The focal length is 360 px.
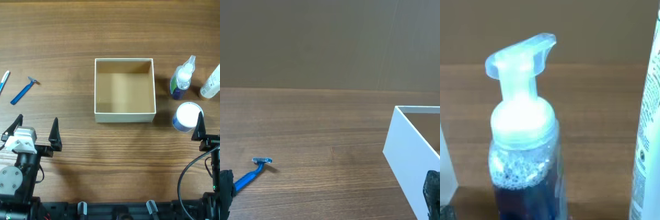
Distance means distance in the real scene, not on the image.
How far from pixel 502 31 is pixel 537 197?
16.43 inches

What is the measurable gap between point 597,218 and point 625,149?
10.5 centimetres

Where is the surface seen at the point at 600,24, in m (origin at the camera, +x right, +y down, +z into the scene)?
(0.084, -0.143, 0.587)

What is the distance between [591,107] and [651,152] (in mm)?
268

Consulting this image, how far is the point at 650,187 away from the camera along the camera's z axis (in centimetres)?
23.1

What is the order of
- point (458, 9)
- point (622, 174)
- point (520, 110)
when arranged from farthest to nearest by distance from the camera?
point (458, 9) > point (622, 174) > point (520, 110)

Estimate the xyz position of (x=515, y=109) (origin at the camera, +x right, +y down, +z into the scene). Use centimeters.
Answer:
(-2.0, -0.1, 23.8)

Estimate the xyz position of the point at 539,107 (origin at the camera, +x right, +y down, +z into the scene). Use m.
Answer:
(-0.006, -0.002, 0.248)

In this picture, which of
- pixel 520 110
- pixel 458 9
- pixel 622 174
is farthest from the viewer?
pixel 458 9

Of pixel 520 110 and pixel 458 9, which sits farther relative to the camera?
pixel 458 9

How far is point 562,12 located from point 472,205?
0.35 m

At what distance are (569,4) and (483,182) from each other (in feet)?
1.06

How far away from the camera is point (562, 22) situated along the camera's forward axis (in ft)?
1.95

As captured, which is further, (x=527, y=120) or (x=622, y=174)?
(x=622, y=174)

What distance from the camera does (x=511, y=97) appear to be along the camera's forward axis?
23.7 cm

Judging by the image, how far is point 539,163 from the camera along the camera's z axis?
9.74 inches

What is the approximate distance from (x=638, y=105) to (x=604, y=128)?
71mm

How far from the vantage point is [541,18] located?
1.953 ft

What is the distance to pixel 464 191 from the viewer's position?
1.242 ft

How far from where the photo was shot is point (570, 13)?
58.4 cm

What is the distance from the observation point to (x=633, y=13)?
22.41 inches

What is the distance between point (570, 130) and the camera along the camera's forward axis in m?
0.45

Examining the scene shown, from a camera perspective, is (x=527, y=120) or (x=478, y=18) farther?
(x=478, y=18)
